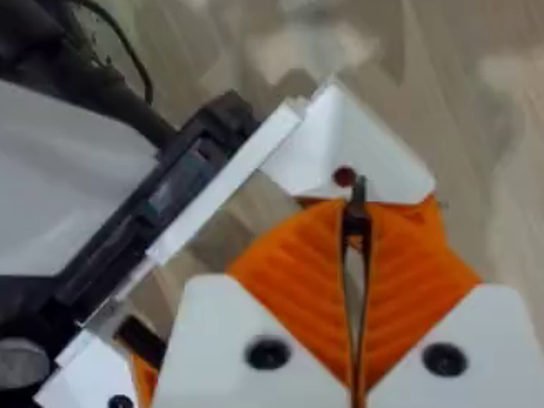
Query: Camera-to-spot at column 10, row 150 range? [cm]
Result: 16.9 cm
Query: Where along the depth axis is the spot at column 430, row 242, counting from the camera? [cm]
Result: 17.1 cm
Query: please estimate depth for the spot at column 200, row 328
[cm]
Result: 14.5 cm
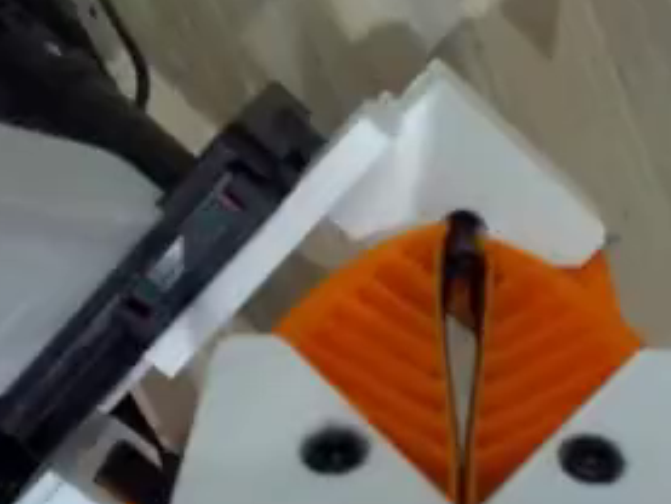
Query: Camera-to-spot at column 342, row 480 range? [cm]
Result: 12.5 cm
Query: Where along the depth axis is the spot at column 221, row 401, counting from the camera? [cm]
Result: 14.6 cm
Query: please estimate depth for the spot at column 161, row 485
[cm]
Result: 25.0 cm
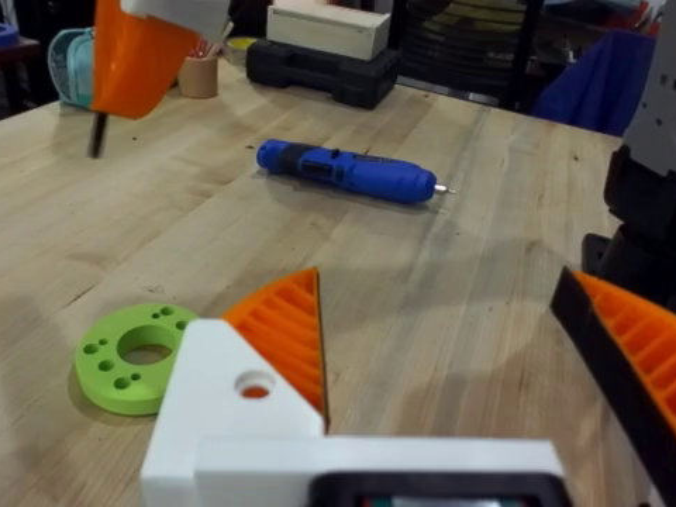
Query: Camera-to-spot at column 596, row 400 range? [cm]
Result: 38.3 cm
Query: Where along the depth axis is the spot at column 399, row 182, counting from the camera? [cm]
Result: 56.2 cm
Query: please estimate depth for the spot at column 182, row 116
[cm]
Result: 71.7 cm
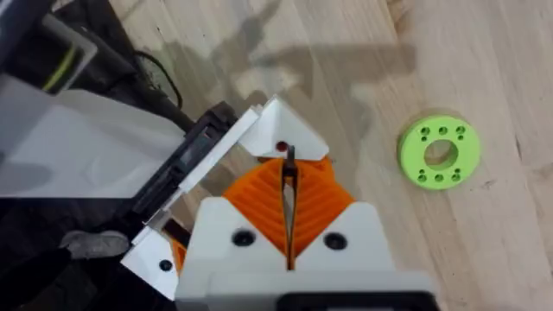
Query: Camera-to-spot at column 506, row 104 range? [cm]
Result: 36.2 cm
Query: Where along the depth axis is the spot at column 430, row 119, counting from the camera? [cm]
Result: 35.5 cm
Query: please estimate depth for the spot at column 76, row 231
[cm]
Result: 149.3 cm
